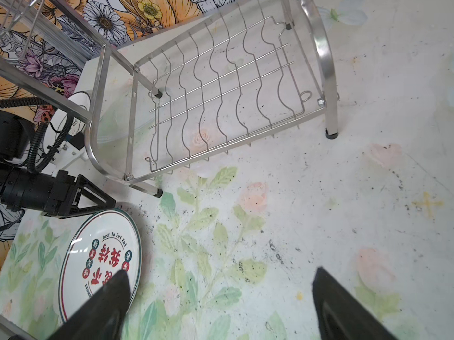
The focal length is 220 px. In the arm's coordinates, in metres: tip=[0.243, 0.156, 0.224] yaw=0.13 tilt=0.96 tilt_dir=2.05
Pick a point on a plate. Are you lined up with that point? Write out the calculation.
Plate: at (100, 264)
Spot straight below the gripper: (297, 266)
Gap right in the picture ≈ -0.350 m
Gap up in the picture ≈ -0.006 m
Picture right, in the arm's axes = (cos(yaw), sin(yaw)) = (cos(0.13), sin(0.13)) = (0.992, 0.130)
Picture up, in the arm's axes = (-sin(yaw), cos(yaw)) = (-0.130, 0.992)
Move = gap right × picture right + gap up × picture up = -0.350 × (0.992, 0.130) + (-0.006) × (-0.130, 0.992) = (-0.346, -0.051) m
Target = tip + move = (0.243, 0.156) + (-0.346, -0.051) = (-0.103, 0.105) m
Distance to move = √((-0.346)² + (-0.051)²) = 0.350 m
Lined up (within 0.02 m)? 0.350 ≥ 0.02, so no
